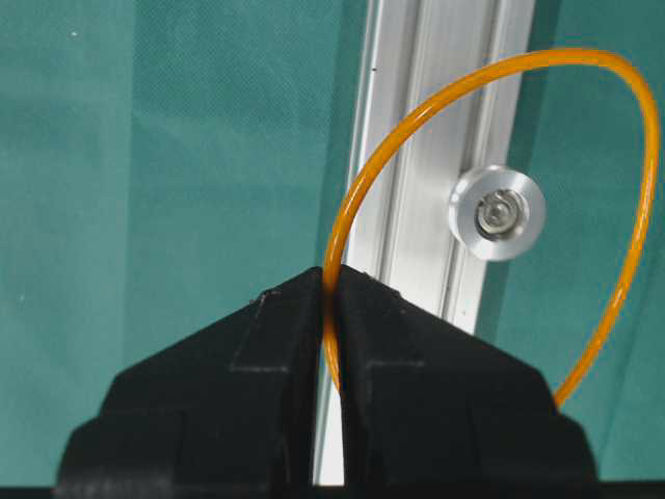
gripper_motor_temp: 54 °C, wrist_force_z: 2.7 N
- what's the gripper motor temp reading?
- The gripper motor temperature reads 54 °C.
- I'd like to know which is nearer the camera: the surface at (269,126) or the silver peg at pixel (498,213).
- The silver peg at pixel (498,213).
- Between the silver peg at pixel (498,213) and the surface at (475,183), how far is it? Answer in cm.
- Roughly 1.6cm.
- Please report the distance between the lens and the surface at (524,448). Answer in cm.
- Roughly 7.0cm.
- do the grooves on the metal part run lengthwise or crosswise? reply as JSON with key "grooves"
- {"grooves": "lengthwise"}
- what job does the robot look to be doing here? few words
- Looping an orange cord around a round metal part
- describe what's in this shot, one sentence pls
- A black gripper holds an orange cord loop over a silver grooved rail with a round metal piece on it, against a green fabric-like surface.
